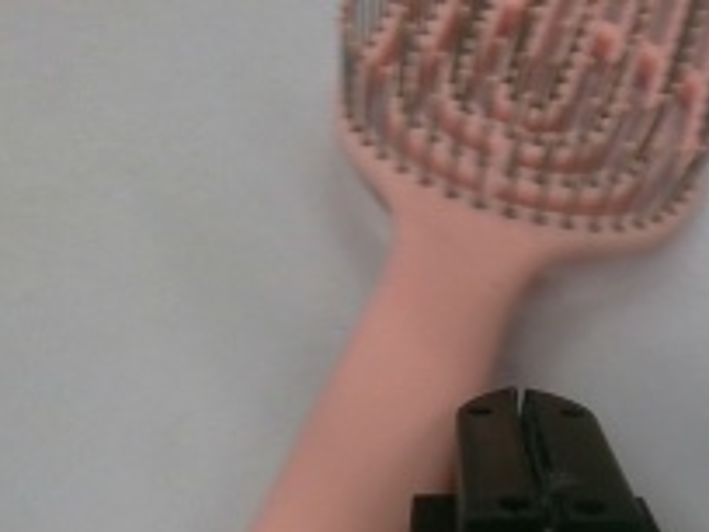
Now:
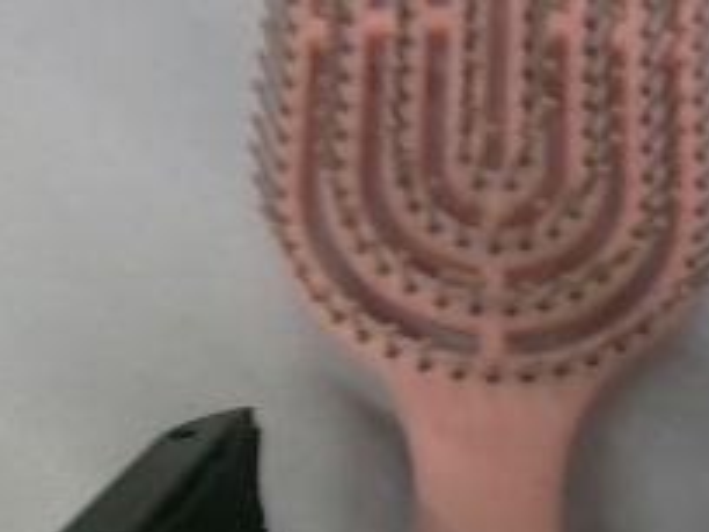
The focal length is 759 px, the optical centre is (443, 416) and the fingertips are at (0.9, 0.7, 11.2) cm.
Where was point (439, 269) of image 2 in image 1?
[461, 135]
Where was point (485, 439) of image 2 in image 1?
[457, 240]
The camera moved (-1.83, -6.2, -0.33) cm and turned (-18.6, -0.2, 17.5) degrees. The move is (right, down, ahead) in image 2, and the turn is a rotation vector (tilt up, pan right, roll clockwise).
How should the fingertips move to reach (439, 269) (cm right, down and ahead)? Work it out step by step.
Match in image 1: (461, 135)
Lens distortion: small
Without the rotation = (461, 135) rotated by (18.6, 0.2, -17.5) degrees = (322, -183)
Parallax in y = -183 - 269 = -452 px
Pixels from centre = -183 - 416 = -599 px
Depth = (focal length * move down - pixels from centre * move ahead) / parallax = (759 * (-6.2) - (-599) * (-0.33)) / (-452) = (-4705.8 - 197.67) / (-452) = -4903.47 / (-452) = 10.8 cm
Right of the camera = (x - centre x) * depth / focal length = (439 - 443) * 10.8 / 759 = -0.1 cm
Down from the camera = (y - centre y) * depth / focal length = (269 - 416) * 10.8 / 759 = -2.1 cm
Offset = (right, down, depth) - fingertips = (-0.1, -2.1, 10.8) - (0.9, 0.7, 11.2) = (-1.0, -2.8, -0.4) cm
If I closed now, would that point be between the fingertips? no
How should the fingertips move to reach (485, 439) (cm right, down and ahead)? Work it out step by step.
Match in image 1: (457, 240)
Lens distortion: small
Without the rotation = (457, 240) rotated by (18.6, 0.2, -17.5) degrees = (359, -43)
Parallax in y = -43 - 439 = -482 px
Pixels from centre = -43 - 416 = -459 px
Depth = (focal length * move down - pixels from centre * move ahead) / parallax = (759 * (-6.2) - (-459) * (-0.33)) / (-482) = (-4705.8 - 151.47) / (-482) = -4857.27 / (-482) = 10.1 cm
Right of the camera = (x - centre x) * depth / focal length = (485 - 443) * 10.1 / 759 = 0.6 cm
Down from the camera = (y - centre y) * depth / focal length = (439 - 416) * 10.1 / 759 = 0.3 cm
Offset = (right, down, depth) - fingertips = (0.6, 0.3, 10.1) - (0.9, 0.7, 11.2) = (-0.3, -0.4, -1.1) cm
If I closed now, would that point be between the fingertips? yes
